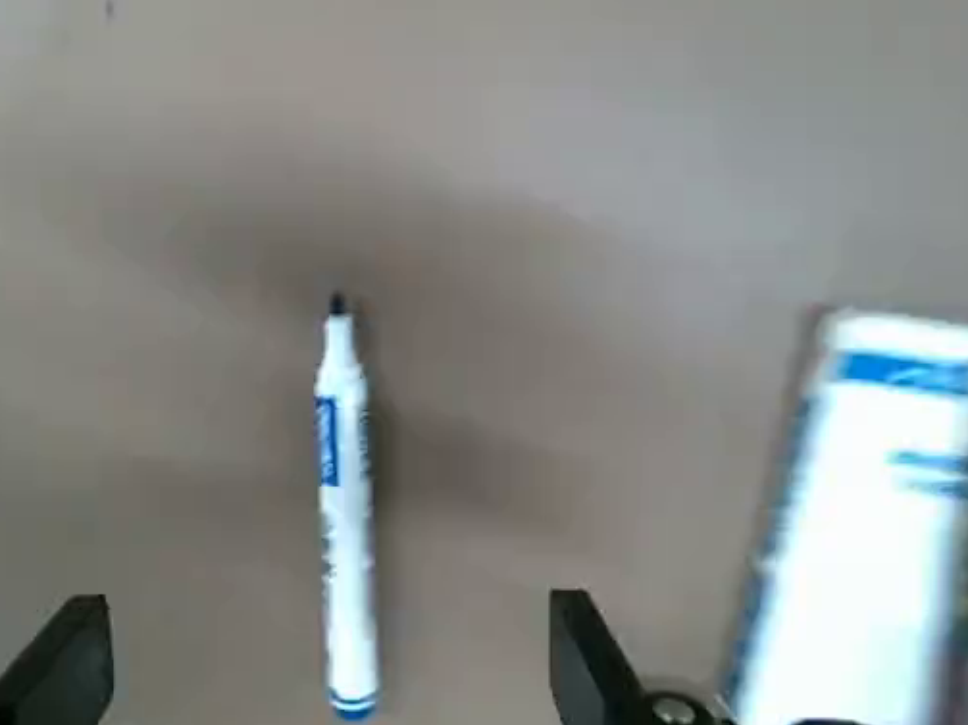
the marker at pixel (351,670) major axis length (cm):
14
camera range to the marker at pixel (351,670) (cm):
24
